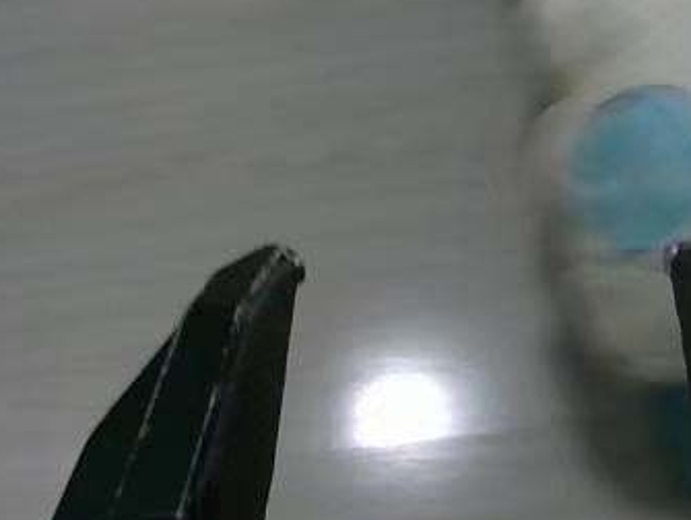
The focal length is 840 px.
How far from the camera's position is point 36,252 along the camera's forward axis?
88.3 centimetres

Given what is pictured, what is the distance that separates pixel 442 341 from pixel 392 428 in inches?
3.69

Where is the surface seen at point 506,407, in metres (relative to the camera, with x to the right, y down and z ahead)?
(0.156, 0.141, 0.816)

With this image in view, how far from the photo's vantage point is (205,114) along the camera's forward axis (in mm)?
920

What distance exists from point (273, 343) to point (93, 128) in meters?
0.882

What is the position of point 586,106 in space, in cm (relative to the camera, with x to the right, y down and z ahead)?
(12.5, -8.0, 42.4)

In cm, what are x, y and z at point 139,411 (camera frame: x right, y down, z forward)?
(-1.9, 1.4, 8.1)

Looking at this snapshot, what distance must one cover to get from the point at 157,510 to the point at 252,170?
0.828 metres

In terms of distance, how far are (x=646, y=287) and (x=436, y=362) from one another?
0.428 meters

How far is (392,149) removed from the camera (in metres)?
0.882

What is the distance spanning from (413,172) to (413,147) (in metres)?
0.029

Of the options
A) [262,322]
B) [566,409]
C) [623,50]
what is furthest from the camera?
[566,409]

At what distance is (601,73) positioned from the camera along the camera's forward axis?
41.6 centimetres

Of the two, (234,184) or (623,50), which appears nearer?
(623,50)

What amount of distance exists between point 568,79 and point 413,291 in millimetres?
417

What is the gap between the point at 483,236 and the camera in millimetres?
845

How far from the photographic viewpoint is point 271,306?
0.099 metres

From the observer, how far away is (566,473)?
0.813 m

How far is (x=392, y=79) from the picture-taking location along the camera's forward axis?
3.004ft

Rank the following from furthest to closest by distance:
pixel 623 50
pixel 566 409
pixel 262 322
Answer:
1. pixel 566 409
2. pixel 623 50
3. pixel 262 322

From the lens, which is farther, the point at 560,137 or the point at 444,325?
the point at 444,325

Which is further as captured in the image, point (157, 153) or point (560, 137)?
point (157, 153)

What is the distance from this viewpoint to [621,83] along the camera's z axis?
0.405 meters
